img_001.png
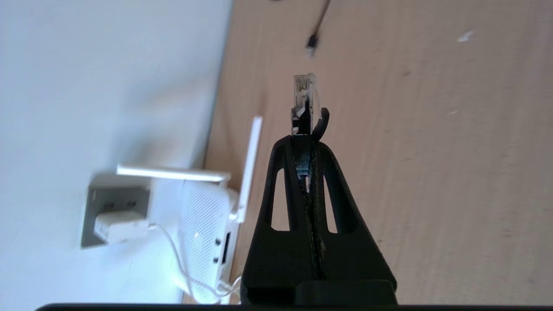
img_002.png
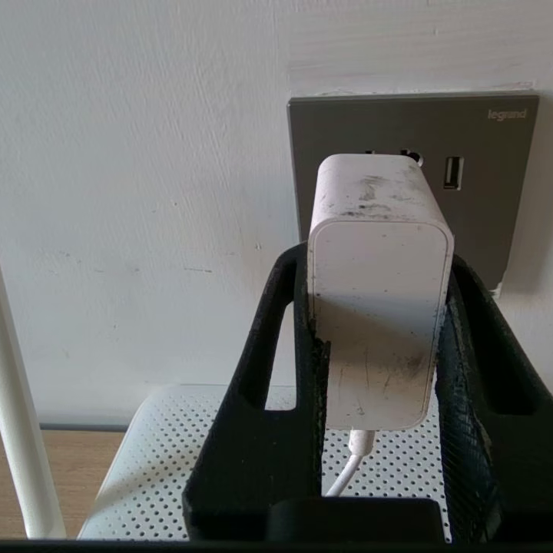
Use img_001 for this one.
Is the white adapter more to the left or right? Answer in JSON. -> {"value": "left"}
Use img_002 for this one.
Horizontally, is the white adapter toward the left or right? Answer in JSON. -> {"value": "right"}
